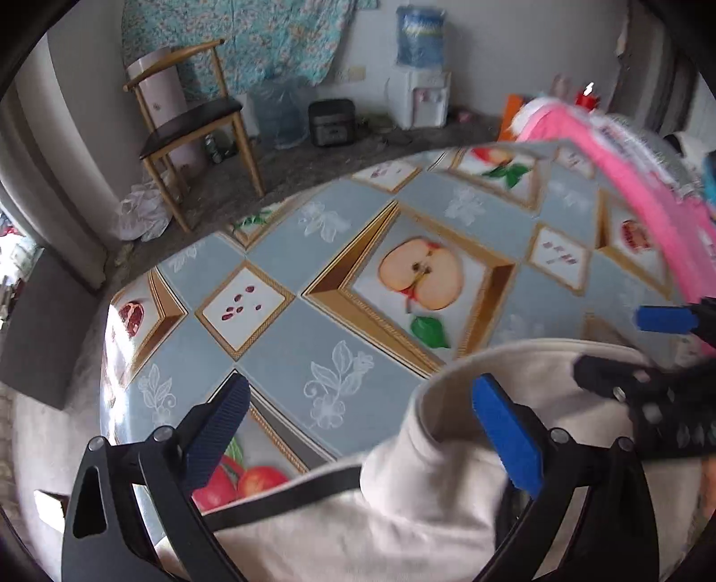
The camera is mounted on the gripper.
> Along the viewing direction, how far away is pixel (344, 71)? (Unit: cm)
~111.1 centimetres
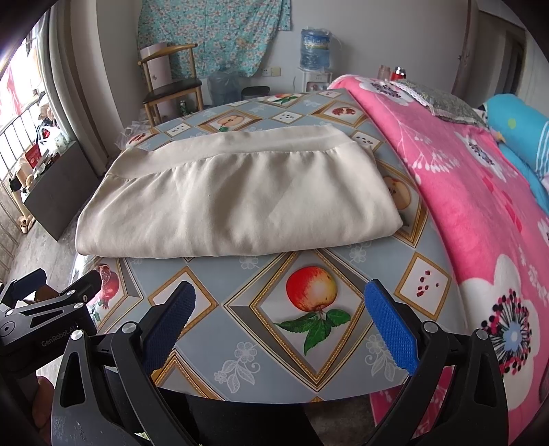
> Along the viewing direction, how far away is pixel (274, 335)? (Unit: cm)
~19.1 centimetres
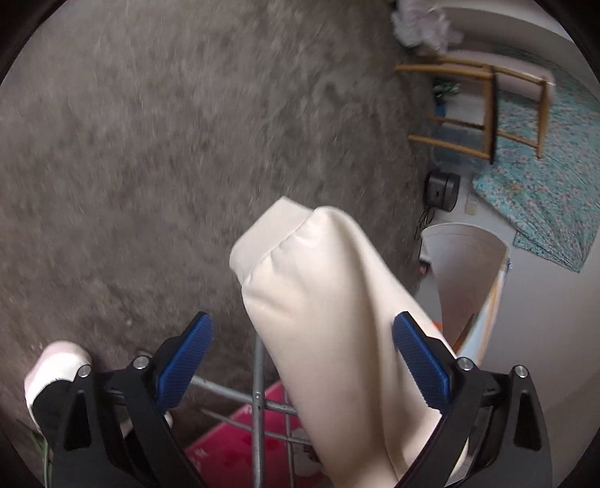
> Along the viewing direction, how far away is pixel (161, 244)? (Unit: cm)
~37.2 centimetres
